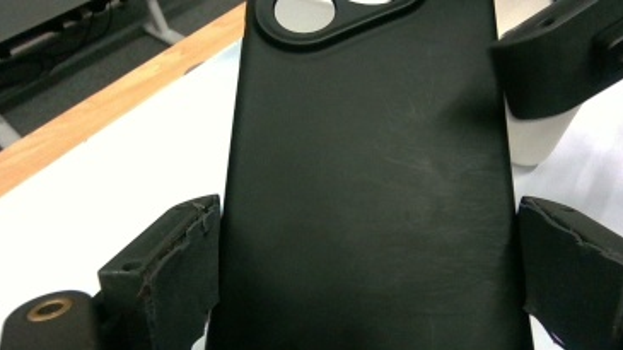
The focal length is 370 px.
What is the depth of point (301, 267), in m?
0.08
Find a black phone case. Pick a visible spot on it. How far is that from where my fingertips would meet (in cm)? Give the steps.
Where the fingertips would meet: at (366, 226), depth ≈ 11.2 cm
Black phone case: at (369, 318), depth ≈ 8.1 cm
Ahead = object depth - fingertip depth = 8.1 - 11.2 = -3.1 cm
Right of the fingertips ≈ -0.2 cm
Down from the fingertips ≈ 1.8 cm
Straight-line distance = √(ahead² + right² + down²) = √((-3.1)² + (-0.2)² + 1.8²) = 3.6 cm
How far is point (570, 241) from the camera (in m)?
0.07
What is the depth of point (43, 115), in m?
1.43
